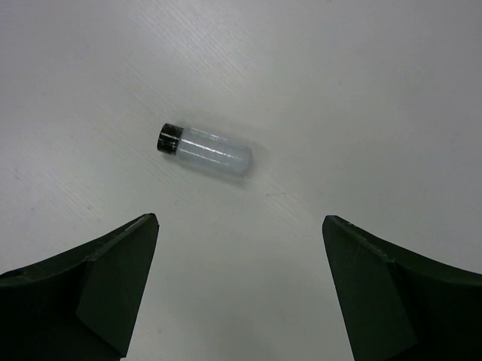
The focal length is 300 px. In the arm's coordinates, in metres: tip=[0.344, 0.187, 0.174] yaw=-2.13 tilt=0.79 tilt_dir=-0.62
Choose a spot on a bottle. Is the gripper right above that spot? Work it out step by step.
Bottle: pixel (196, 147)
Going straight down, the gripper lands at: (231, 188)
Error right in the picture ~ -0.033 m
Error up in the picture ~ 0.043 m
Picture right, in the arm's axes = (cos(yaw), sin(yaw)) = (cos(-2.13), sin(-2.13)) = (-0.531, -0.848)
Picture up, in the arm's axes = (-sin(yaw), cos(yaw)) = (0.848, -0.531)
Move = error right * picture right + error up * picture up = -0.033 * (-0.531, -0.848) + 0.043 * (0.848, -0.531) = (0.054, 0.005) m
New position = tip + move = (0.344, 0.187) + (0.054, 0.005) = (0.398, 0.192) m
Distance to move = sqrt(0.054**2 + 0.005**2) = 0.054 m
Lined up (within 0.02 m)? 0.054 >= 0.02, so no
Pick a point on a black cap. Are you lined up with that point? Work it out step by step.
Black cap: pixel (169, 137)
Going straight down, the gripper lands at: (231, 188)
Error right in the picture ~ -0.059 m
Error up in the picture ~ 0.053 m
Picture right, in the arm's axes = (cos(yaw), sin(yaw)) = (cos(-2.13), sin(-2.13)) = (-0.531, -0.848)
Picture up, in the arm's axes = (-sin(yaw), cos(yaw)) = (0.848, -0.531)
Move = error right * picture right + error up * picture up = -0.059 * (-0.531, -0.848) + 0.053 * (0.848, -0.531) = (0.076, 0.022) m
New position = tip + move = (0.344, 0.187) + (0.076, 0.022) = (0.420, 0.209) m
Distance to move = sqrt(0.076**2 + 0.022**2) = 0.079 m
Lined up (within 0.02 m)? 0.079 >= 0.02, so no
